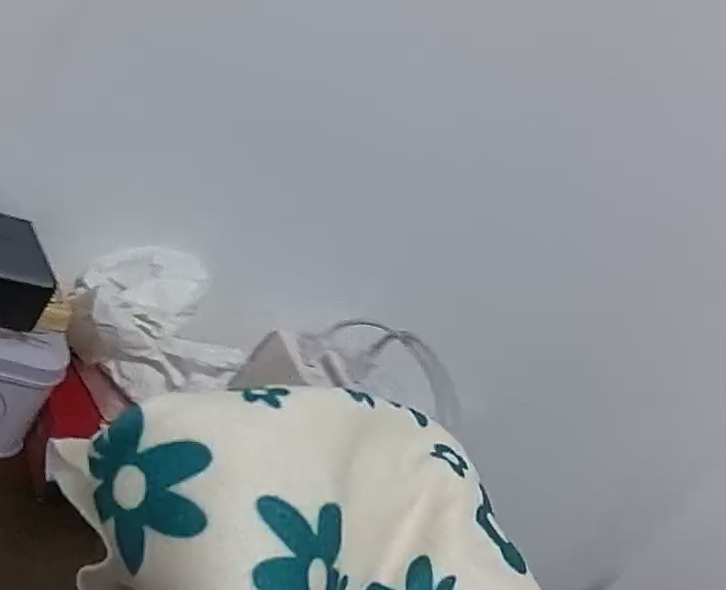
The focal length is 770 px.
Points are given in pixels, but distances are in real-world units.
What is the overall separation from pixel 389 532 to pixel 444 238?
0.364 metres

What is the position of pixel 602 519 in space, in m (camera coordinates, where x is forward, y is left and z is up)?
(0.906, -0.308, -0.270)

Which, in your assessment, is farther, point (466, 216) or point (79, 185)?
point (466, 216)

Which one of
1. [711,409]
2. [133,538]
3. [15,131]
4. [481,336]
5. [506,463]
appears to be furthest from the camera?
[711,409]

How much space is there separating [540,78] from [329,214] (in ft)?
0.515

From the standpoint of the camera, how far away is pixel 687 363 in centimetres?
75.0

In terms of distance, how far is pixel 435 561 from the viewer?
15.3cm

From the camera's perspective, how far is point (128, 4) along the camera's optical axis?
1.069ft

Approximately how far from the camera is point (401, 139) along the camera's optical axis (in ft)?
1.437

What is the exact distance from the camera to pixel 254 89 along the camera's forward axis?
1.251 ft

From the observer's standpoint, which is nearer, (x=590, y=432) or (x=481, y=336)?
(x=481, y=336)

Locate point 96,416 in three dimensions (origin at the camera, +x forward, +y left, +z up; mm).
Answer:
(371, 136, -60)

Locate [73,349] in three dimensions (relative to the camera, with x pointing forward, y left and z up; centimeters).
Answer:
(37.0, 14.7, -2.5)

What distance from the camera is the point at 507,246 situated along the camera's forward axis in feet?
1.734

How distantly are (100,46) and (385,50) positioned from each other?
5.86 inches

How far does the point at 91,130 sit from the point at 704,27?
16.08 inches

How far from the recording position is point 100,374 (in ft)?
1.238

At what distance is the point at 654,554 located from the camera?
110.0 centimetres

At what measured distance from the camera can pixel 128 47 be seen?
338mm

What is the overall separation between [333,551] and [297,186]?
0.317m

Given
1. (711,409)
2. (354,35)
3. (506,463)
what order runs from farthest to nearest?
(711,409)
(506,463)
(354,35)

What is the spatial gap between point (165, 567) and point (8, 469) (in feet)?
0.894

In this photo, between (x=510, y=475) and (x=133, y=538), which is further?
(x=510, y=475)
